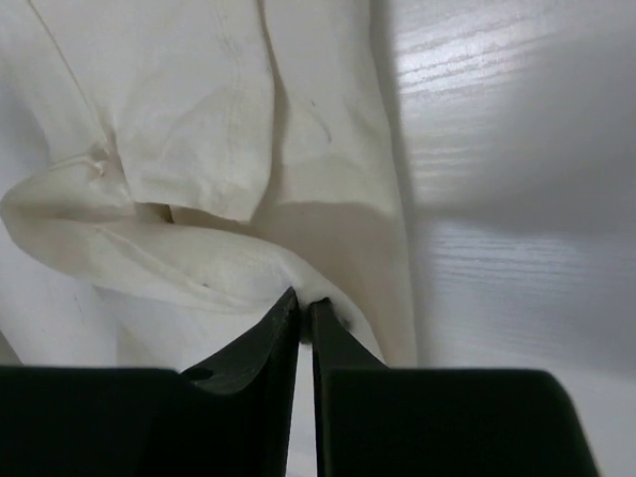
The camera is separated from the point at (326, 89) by 5.7 in.
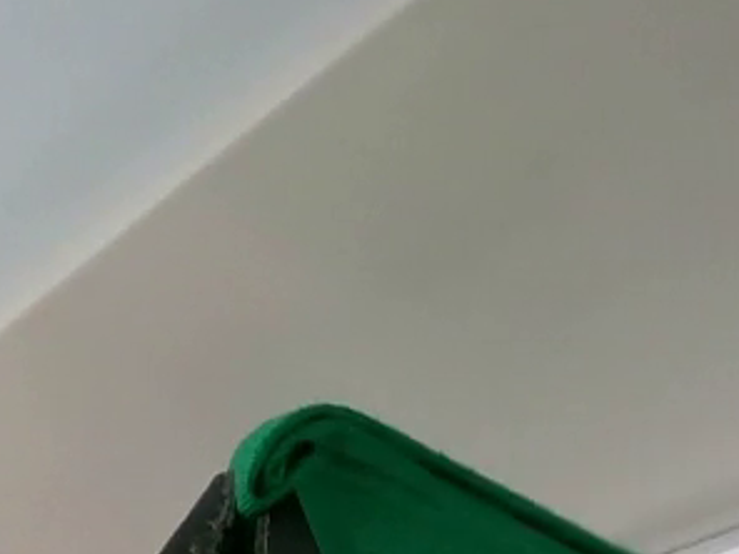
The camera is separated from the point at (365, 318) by 29.8 in.
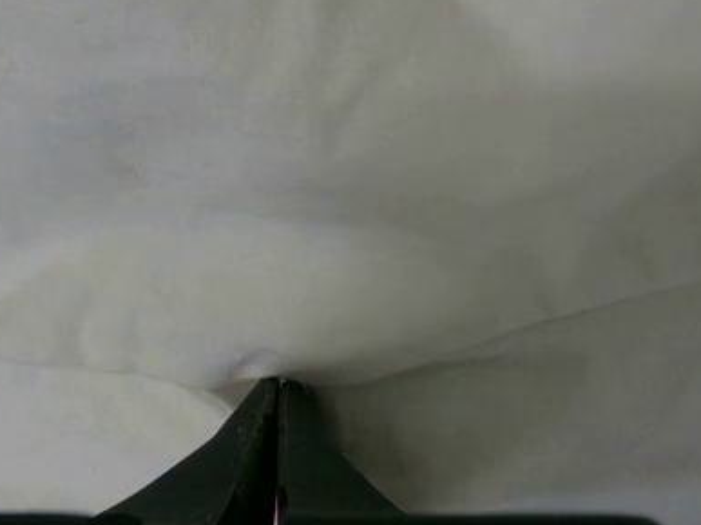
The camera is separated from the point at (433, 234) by 4.8 in.
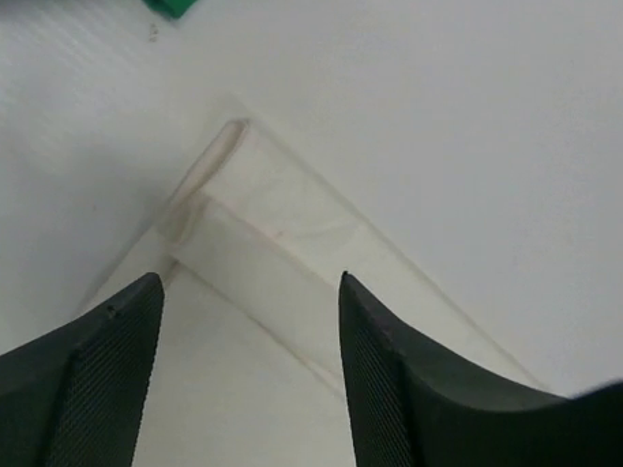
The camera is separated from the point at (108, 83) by 8.8 in.
